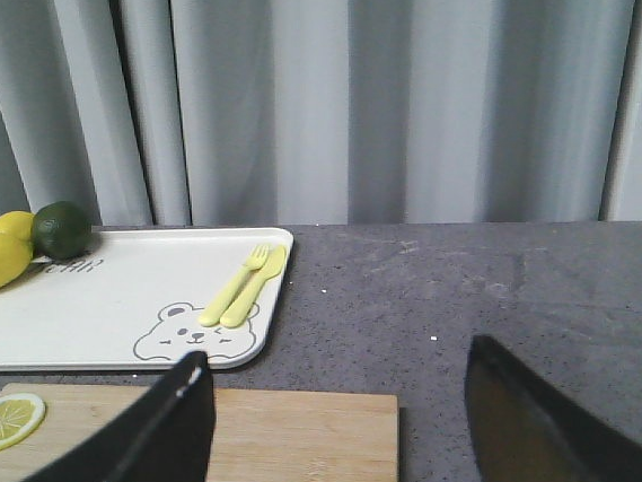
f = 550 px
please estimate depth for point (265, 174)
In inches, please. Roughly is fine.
31 in
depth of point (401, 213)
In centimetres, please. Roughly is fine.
76 cm
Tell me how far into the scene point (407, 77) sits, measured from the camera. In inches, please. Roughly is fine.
27 in
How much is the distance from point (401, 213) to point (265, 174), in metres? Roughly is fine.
0.20 m
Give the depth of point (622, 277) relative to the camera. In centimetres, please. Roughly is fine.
58 cm
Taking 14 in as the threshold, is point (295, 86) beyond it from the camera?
yes
